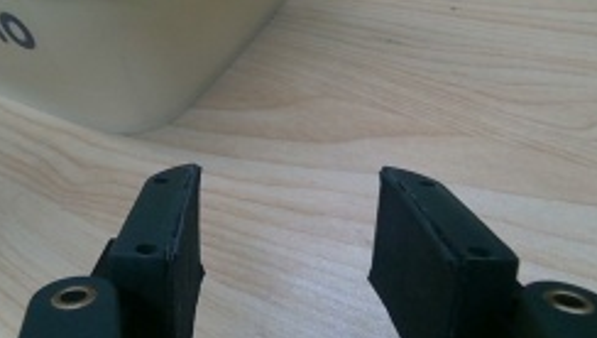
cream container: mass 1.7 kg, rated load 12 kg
Input: Can you tell how far the spot at pixel (419, 231) is from the camera in centimeters?
Output: about 8.5 centimetres
Input: How far away from the viewer does the spot at pixel (145, 8) sit in centimeters?
Output: about 16.6 centimetres
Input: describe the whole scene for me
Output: Two black gripper fingers reach in from the bottom of the frame, open with nothing between them. Behind them is a light wood-grain surface, and a cream container with rounded corners is partly visible at the top left with some dark lettering on it.
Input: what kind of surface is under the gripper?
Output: light wood-grain surface
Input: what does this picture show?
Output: An open black gripper over a pale wood-look surface, with part of a cream container at the top left.
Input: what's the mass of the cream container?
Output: 1.7 kg
